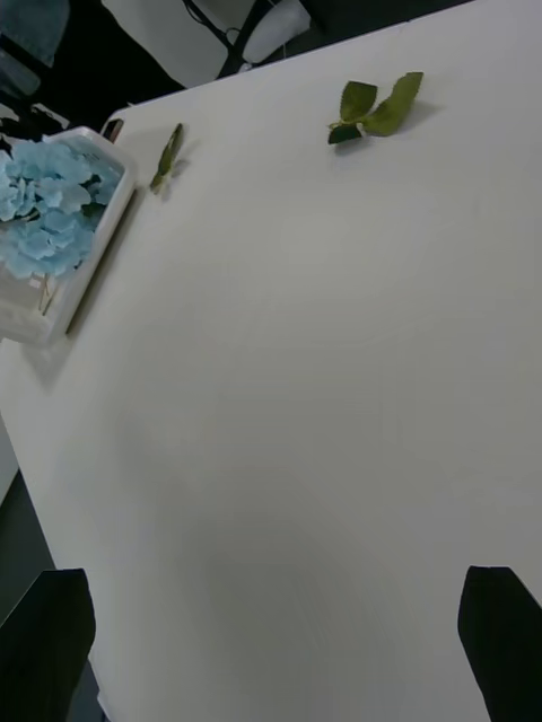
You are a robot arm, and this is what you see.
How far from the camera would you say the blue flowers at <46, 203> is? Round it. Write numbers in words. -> Seventy centimetres
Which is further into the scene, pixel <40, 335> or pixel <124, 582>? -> Pixel <40, 335>
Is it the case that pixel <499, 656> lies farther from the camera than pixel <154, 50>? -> Nope
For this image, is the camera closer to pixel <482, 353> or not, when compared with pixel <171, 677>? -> Yep
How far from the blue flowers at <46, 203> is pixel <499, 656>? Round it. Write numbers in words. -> Seventy-nine centimetres
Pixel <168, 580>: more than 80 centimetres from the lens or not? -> Nope
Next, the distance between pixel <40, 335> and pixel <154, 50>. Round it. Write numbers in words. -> Two hundred fifteen centimetres
